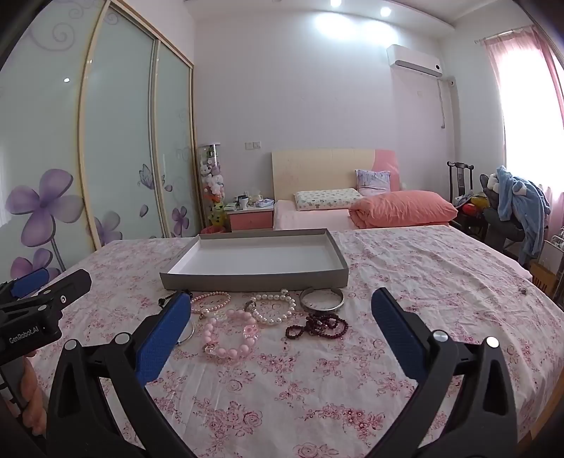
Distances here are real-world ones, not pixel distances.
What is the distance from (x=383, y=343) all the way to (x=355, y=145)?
246.3cm

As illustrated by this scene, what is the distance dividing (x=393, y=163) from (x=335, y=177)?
75.0 cm

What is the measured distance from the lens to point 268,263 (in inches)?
17.00

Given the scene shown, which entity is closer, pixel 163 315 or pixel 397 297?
pixel 163 315

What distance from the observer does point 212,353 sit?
0.214 m

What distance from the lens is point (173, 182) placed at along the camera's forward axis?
1.809 metres

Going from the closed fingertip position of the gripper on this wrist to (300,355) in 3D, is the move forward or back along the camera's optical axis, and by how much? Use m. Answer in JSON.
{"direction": "forward", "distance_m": 0.084}

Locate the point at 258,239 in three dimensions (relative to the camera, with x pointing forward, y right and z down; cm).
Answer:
(52.9, -5.6, 2.6)

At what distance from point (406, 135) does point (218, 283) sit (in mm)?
2825

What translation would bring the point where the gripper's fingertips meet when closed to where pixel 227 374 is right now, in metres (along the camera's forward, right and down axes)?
(0.059, -0.058, 0.119)

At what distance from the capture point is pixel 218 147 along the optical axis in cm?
219.0

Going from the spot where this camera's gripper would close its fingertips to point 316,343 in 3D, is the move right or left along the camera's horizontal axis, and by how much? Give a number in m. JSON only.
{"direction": "right", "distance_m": 0.039}

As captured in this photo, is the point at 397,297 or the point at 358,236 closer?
the point at 397,297

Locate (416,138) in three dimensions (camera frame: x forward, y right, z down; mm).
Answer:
(2239, 1739, -1162)

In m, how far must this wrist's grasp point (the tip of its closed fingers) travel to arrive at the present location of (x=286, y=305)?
0.192

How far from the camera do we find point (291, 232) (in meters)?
0.526

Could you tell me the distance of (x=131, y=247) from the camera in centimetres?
56.3

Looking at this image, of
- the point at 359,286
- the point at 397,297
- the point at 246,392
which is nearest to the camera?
the point at 246,392

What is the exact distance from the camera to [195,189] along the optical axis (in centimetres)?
232.7

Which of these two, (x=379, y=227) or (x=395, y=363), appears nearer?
(x=395, y=363)

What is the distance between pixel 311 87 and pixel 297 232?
2.263 m

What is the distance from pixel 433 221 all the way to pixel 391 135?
1.571 meters

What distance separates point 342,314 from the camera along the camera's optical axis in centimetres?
27.5

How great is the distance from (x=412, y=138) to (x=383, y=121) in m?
0.468

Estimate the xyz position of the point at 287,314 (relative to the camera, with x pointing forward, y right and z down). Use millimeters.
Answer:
(279, 7, 116)

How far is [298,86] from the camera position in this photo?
6.812 feet

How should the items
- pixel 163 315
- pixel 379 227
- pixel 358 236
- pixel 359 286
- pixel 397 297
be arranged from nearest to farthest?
1. pixel 163 315
2. pixel 397 297
3. pixel 359 286
4. pixel 358 236
5. pixel 379 227
